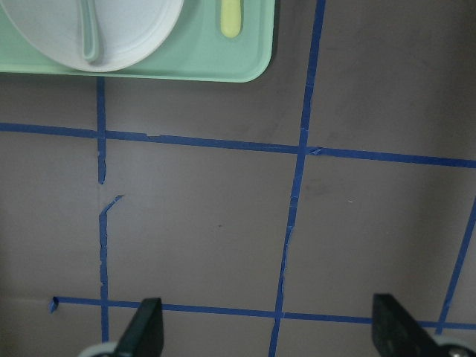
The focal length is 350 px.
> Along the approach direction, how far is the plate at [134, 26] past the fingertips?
24.4 centimeters
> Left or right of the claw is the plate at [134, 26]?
left
